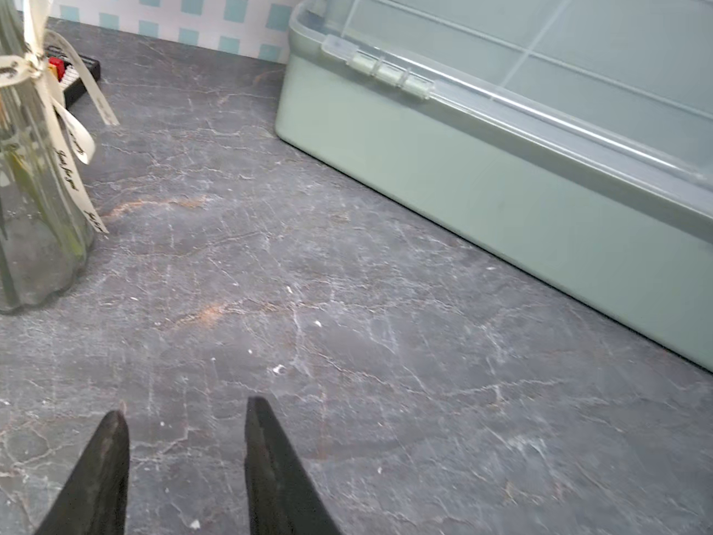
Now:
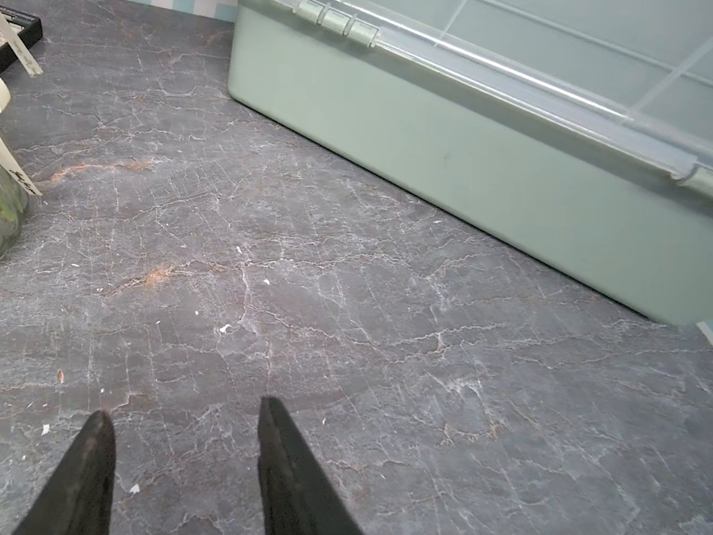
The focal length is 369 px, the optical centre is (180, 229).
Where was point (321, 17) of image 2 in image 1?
[375, 70]
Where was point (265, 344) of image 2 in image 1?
[318, 387]
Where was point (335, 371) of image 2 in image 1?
[389, 419]
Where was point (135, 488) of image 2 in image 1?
[195, 524]
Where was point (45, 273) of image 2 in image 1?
[107, 306]
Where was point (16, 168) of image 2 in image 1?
[90, 209]
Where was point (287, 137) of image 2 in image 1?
[334, 178]
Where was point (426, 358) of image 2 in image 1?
[484, 411]
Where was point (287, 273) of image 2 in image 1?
[338, 315]
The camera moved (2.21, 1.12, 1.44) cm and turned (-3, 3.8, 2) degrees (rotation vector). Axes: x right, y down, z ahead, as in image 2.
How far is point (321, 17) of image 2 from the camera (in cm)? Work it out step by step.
Same point in image 1: (375, 70)
Lens distortion: small, but non-square pixels can throw off triangulation
Estimated depth ≈ 26.4 cm
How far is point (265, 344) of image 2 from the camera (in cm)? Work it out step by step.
Same point in image 1: (318, 387)
Lens distortion: small, but non-square pixels can throw off triangulation
Estimated depth ≈ 23.5 cm
